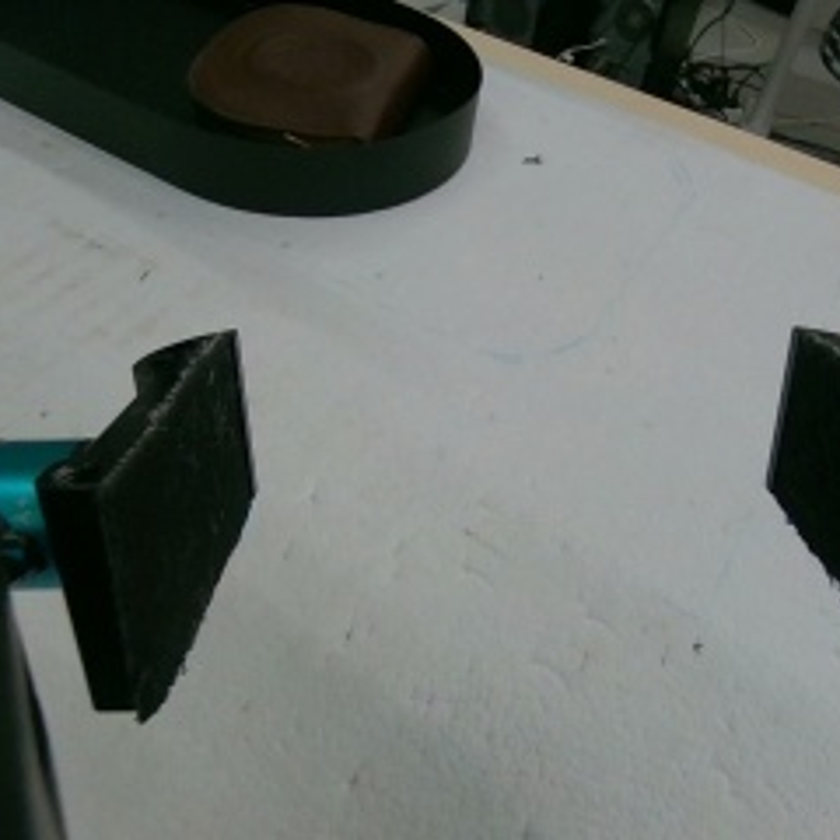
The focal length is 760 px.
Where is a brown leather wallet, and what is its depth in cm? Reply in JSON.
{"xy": [309, 75], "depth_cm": 30.8}
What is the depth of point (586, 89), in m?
0.428
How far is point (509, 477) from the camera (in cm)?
21.9
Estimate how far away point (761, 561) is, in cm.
20.8
